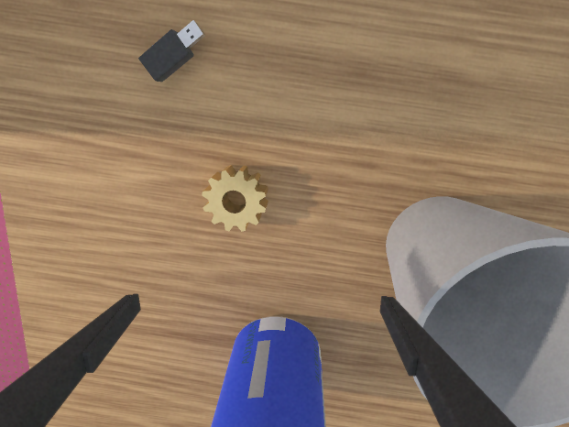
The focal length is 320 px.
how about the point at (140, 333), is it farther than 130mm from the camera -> yep
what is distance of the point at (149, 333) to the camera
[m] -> roughly 0.251m
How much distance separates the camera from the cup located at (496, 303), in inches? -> roughly 7.3in
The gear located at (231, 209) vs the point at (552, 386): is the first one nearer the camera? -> nope
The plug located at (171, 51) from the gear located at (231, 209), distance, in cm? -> roughly 9.3cm
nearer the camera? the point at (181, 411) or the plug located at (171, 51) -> the plug located at (171, 51)
